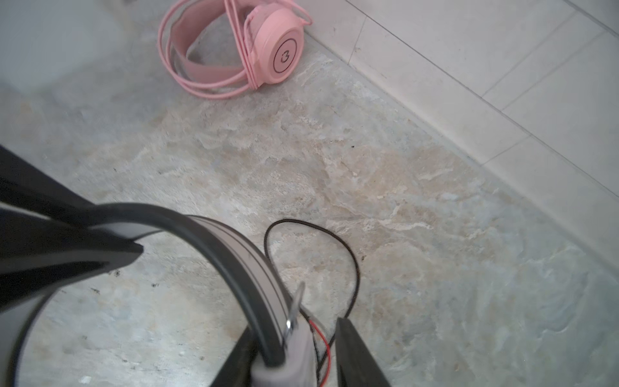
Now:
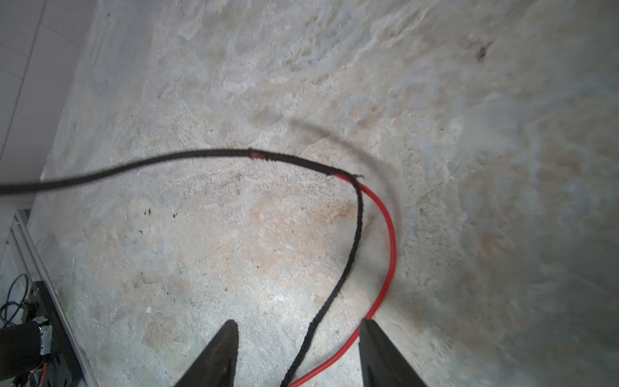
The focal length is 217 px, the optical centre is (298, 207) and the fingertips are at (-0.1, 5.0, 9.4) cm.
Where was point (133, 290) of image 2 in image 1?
[62, 356]
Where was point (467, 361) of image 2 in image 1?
out of view
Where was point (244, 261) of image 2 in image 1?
[225, 337]
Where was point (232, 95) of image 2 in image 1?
[238, 212]
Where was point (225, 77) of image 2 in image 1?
[234, 196]
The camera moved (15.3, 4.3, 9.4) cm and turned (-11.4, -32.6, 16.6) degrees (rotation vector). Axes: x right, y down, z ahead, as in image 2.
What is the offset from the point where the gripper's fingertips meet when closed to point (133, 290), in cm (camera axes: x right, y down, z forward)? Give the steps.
Same point in image 1: (62, 356)
Lens distortion: small
Corrected for the turn = (62, 356) rotated by (11.4, 32.6, -16.6) degrees = (276, 296)
Disparity in x = 276 - 133 = 143 px
Pixels from centre = 276 - 298 = -22 px
Depth = (focal length × move right - pixels from centre × move ahead) / disparity = (217 × 15.3 - (-22) × 9.4) / 143 = (3320.1 - (-206.8)) / 143 = 3526.9 / 143 = 24.7 cm
Right of the camera ≈ -18.7 cm
Down from the camera ≈ 8.6 cm
From the fingertips = (right, down, depth) - fingertips = (-18.7, 8.6, 24.7) - (-0.1, 5.0, 9.4) = (-18.6, 3.6, 15.3) cm
Between the fingers? no
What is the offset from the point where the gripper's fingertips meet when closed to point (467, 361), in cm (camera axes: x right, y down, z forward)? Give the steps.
Same point in image 1: out of view, so can't triangulate
Estimated depth ≈ 11.5 cm
Right of the camera ≈ 9.0 cm
Down from the camera ≈ 7.6 cm
From the fingertips = (right, down, depth) - fingertips = (9.0, 7.6, 11.5) - (-0.1, 5.0, 9.4) = (9.1, 2.6, 2.1) cm
Between the fingers? no
